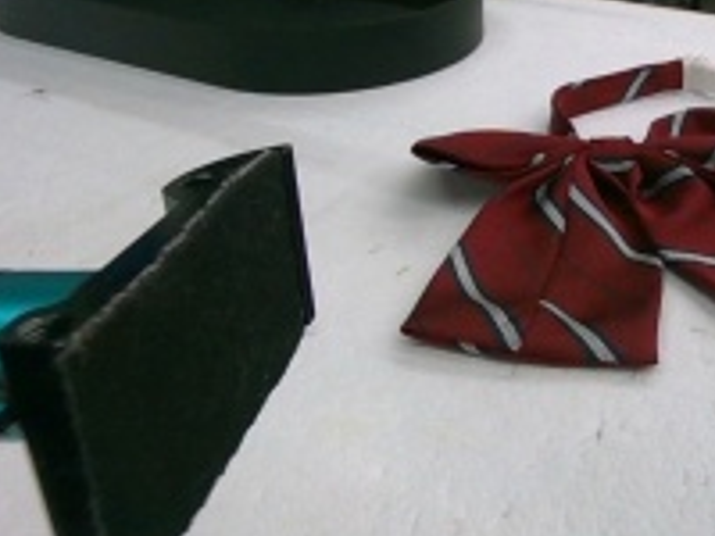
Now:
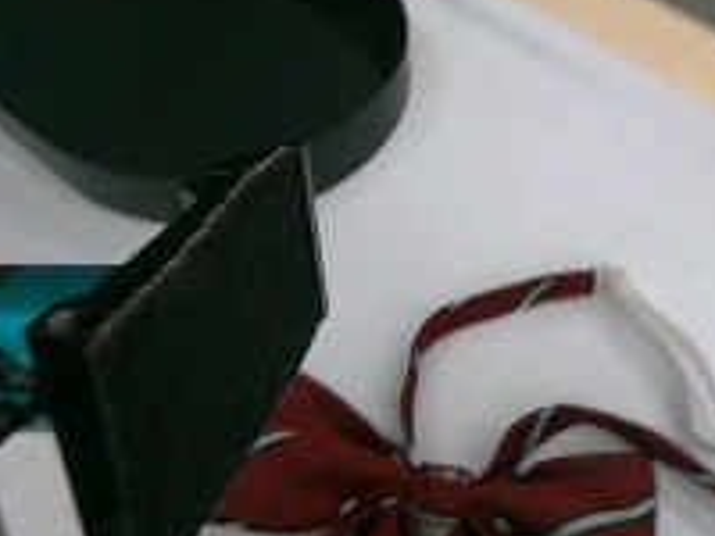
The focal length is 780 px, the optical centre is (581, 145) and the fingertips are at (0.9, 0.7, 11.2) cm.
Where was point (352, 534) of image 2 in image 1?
[546, 180]
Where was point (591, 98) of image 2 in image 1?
[630, 23]
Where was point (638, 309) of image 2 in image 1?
out of view
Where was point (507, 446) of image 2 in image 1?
[656, 128]
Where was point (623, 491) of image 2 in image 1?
out of view
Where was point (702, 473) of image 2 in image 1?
out of view
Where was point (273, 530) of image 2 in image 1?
[479, 178]
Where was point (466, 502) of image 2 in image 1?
[637, 147]
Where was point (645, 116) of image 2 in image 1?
[678, 23]
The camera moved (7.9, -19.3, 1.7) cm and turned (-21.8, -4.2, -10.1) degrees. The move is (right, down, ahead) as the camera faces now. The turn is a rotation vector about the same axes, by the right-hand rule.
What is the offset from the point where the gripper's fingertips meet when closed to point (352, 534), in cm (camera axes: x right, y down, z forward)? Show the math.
Match in image 1: (546, 180)
Lens distortion: small
Corrected for the turn = (546, 180) rotated by (21.8, 4.2, 10.1) degrees = (625, -128)
Shift in y = -128 - 534 = -662 px
Pixels from centre = -128 - 145 = -273 px
Depth = (focal length · move down - pixels from centre · move ahead) / shift = (780 · (-19.3) - (-273) · 1.7) / (-662) = (-15054 - (-464.1)) / (-662) = -14589.9 / (-662) = 22.0 cm
Right of the camera = (x - centre x) · depth / focal length = (352 - 581) · 22.0 / 780 = -6.5 cm
Down from the camera = (y - centre y) · depth / focal length = (534 - 145) · 22.0 / 780 = 11.0 cm
From the fingertips = (right, down, depth) - fingertips = (-6.5, 11.0, 22.0) - (0.9, 0.7, 11.2) = (-7.4, 10.3, 10.8) cm
Between the fingers? no
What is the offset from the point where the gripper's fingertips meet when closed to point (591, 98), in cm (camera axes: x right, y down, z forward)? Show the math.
Match in image 1: (630, 23)
Lens distortion: small
Corrected for the turn = (630, 23) rotated by (21.8, 4.2, 10.1) degrees = (753, -300)
Shift in y = -300 - 98 = -398 px
Pixels from centre = -300 - 145 = -445 px
Depth = (focal length · move down - pixels from centre · move ahead) / shift = (780 · (-19.3) - (-445) · 1.7) / (-398) = (-15054 - (-756.5)) / (-398) = -14297.5 / (-398) = 35.9 cm
Right of the camera = (x - centre x) · depth / focal length = (591 - 581) · 35.9 / 780 = 0.5 cm
Down from the camera = (y - centre y) · depth / focal length = (98 - 145) · 35.9 / 780 = -2.2 cm
From the fingertips = (right, down, depth) - fingertips = (0.5, -2.2, 35.9) - (0.9, 0.7, 11.2) = (-0.4, -2.9, 24.7) cm
Between the fingers? no
